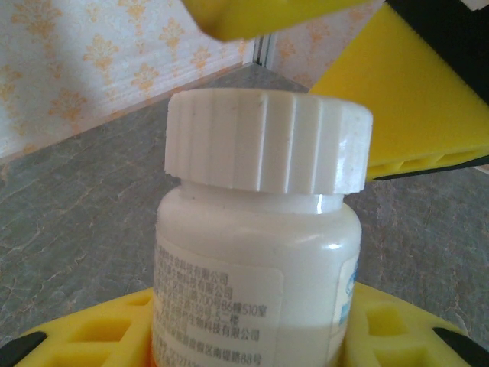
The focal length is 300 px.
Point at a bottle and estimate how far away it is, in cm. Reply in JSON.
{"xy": [252, 290], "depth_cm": 5.5}
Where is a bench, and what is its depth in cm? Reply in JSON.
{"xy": [76, 199], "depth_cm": 37.6}
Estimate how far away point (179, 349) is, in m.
0.060
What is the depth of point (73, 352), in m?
0.059
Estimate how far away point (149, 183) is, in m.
0.409
